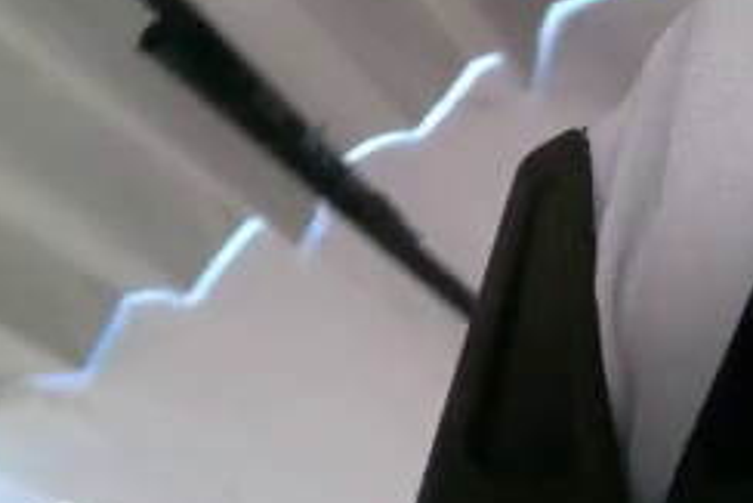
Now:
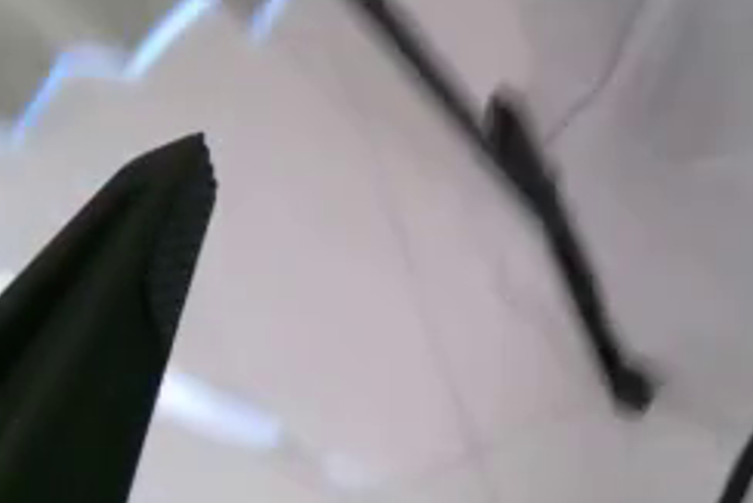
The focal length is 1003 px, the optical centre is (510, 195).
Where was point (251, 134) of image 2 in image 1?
[307, 350]
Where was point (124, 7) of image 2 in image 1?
[180, 248]
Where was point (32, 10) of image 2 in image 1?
[96, 254]
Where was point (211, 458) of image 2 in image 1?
out of view
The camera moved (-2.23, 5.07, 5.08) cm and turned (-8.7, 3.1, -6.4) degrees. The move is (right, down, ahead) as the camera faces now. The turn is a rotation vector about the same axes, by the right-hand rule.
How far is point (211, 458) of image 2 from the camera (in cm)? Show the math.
In image 1: out of view, so can't triangulate
Depth ≈ 114.9 cm
